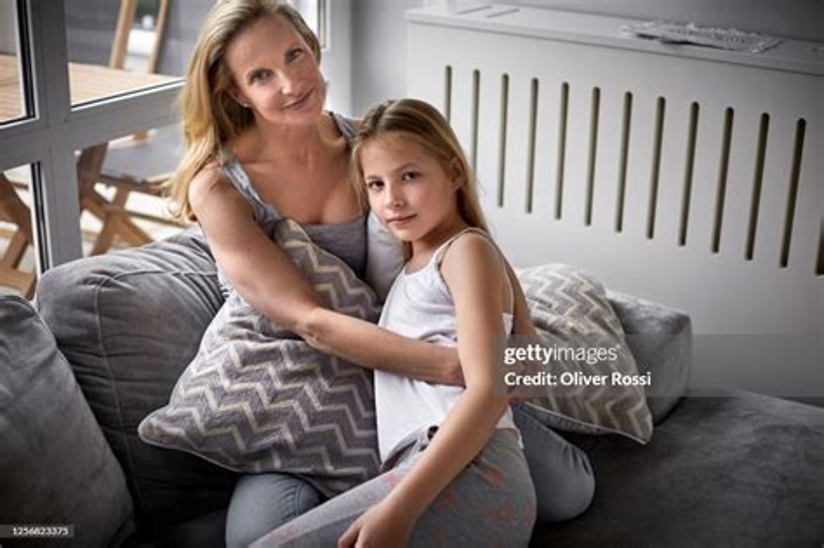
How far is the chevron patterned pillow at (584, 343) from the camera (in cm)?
187.4
